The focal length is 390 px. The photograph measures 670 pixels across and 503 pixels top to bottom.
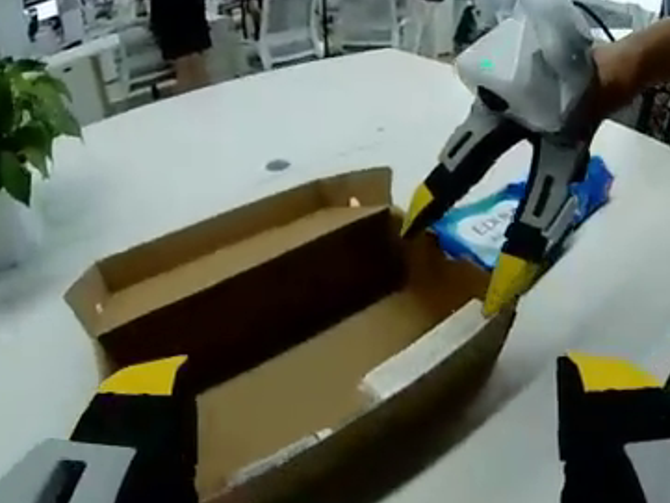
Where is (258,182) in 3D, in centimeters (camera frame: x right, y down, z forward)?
(-11.8, -10.3, 59.1)

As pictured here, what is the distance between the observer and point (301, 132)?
71.9 centimetres

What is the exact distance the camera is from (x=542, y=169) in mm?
215

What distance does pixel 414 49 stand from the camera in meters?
3.252

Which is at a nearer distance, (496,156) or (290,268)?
(496,156)

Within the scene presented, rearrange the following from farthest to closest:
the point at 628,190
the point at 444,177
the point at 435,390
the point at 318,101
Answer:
the point at 318,101
the point at 628,190
the point at 444,177
the point at 435,390

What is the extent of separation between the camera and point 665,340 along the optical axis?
11.43 inches

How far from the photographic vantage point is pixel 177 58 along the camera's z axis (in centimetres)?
245.4

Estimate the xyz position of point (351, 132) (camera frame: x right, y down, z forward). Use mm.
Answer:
(29, -220, 705)

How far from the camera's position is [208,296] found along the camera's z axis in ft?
0.982

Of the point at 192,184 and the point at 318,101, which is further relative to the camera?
the point at 318,101

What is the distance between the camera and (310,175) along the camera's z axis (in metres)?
0.595

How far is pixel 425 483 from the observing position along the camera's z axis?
25.0 cm

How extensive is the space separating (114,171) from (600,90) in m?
0.764

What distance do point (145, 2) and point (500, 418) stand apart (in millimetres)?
3167

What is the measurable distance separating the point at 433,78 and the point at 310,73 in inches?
13.93

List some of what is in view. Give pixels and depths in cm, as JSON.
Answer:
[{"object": "shoe box", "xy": [283, 342], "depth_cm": 35.8}, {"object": "blue wipes pack", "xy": [481, 234], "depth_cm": 40.8}]

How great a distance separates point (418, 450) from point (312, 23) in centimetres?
291.9
